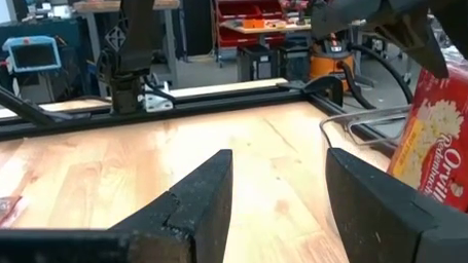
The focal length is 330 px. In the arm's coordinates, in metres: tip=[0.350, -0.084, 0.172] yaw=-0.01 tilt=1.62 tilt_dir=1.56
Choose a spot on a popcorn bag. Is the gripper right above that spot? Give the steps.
Popcorn bag: pixel (463, 114)
Spot straight below the gripper: below the picture
Offset right in the picture ≈ 0.173 m
Offset up in the picture ≈ 0.171 m
Picture right, in the arm's axes = (cos(yaw), sin(yaw)) = (cos(-0.01), sin(-0.01)) = (1.000, -0.010)
Picture up, in the arm's axes = (-sin(yaw), cos(yaw)) = (0.010, 1.000)
Move = offset right × picture right + offset up × picture up = 0.173 × (1.000, -0.010) + 0.171 × (0.010, 1.000) = (0.175, 0.169) m
Goal = tip + move = (0.350, -0.084) + (0.175, 0.169) = (0.525, 0.085) m
Length of the move = √(0.175² + 0.169²) = 0.243 m
Lined up (within 0.02 m)? 0.243 ≥ 0.02, so no
